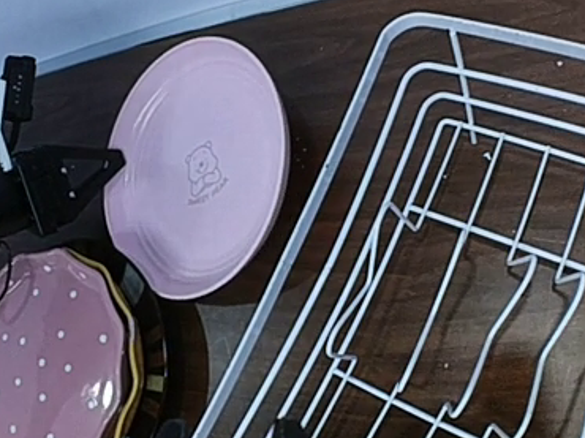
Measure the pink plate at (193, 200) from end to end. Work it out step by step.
True size ≈ 20.2 cm
Edge pixels: (182, 300), (212, 39)
Size in pixels = √((212 - 182)² + (300 - 39)²) = 263 px
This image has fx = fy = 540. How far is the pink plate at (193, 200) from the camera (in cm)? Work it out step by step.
Distance from the camera = focal length × true size / size in pixels = 540 × 20.2 / 263 = 41.5 cm
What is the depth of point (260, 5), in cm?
48.4
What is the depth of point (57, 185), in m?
0.413
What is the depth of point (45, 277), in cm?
41.5
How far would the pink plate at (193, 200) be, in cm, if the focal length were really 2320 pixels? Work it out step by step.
Distance from the camera = focal length × true size / size in pixels = 2320 × 20.2 / 263 = 178.2 cm
